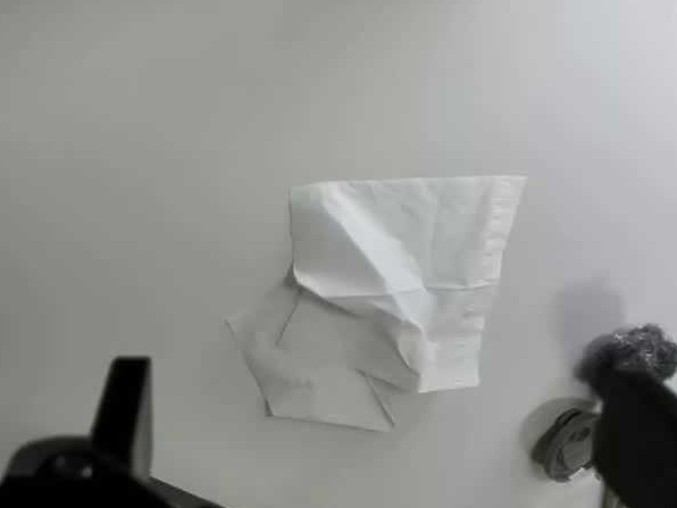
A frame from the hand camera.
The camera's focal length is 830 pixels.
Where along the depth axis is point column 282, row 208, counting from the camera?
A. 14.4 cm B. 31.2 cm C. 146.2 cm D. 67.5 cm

D.

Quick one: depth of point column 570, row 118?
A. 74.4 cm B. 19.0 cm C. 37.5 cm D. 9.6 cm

A.

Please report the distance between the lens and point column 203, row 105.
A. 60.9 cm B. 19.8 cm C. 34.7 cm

A.

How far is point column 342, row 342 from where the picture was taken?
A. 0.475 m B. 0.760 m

B.

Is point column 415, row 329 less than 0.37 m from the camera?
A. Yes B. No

B.

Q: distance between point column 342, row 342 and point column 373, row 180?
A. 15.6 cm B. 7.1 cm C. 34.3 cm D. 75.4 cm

A.

